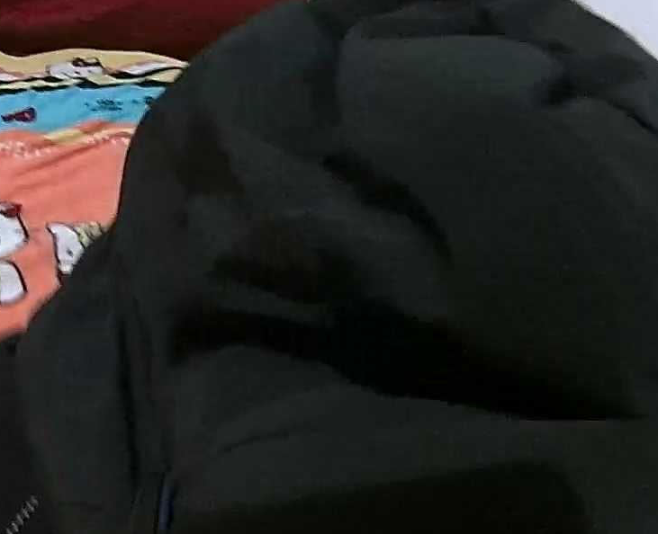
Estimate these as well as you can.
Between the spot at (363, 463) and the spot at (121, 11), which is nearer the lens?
The spot at (363, 463)

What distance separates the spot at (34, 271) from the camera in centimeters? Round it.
About 45 cm

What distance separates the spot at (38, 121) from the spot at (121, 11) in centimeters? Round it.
About 65 cm

